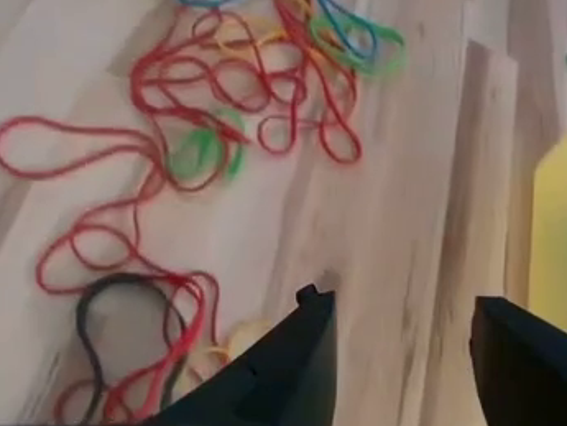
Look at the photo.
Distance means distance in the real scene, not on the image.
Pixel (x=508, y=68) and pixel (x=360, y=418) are 273mm apart.
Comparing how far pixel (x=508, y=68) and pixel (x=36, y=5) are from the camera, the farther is pixel (x=508, y=68).
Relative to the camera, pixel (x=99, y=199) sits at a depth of 281mm.
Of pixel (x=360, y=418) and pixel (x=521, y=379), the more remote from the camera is pixel (x=360, y=418).
